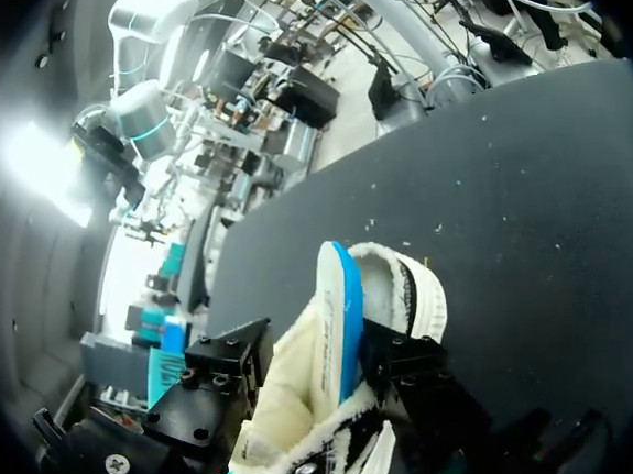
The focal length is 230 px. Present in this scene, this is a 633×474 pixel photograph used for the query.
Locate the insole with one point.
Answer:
(338, 298)

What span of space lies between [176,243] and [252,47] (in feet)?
13.31

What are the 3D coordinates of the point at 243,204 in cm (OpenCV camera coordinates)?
(-100.7, -45.9, 310.5)

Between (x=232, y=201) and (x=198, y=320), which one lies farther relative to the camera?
(x=232, y=201)

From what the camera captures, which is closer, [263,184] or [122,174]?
[122,174]

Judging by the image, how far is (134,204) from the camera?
0.20 m

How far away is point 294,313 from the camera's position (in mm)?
259

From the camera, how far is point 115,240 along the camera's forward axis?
3.03 m

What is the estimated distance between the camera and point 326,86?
192.1 centimetres

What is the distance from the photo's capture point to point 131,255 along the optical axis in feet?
10.60

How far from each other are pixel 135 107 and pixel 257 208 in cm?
34.9

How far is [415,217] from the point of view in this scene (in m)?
0.17

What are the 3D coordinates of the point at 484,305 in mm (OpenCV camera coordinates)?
(101, 41, 109)

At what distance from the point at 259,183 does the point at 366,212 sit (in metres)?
2.26

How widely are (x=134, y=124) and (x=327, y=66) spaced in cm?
323.5

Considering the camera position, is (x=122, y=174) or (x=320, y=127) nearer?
(x=122, y=174)

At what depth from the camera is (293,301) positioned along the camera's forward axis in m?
0.27

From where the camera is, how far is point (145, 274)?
3.35 meters
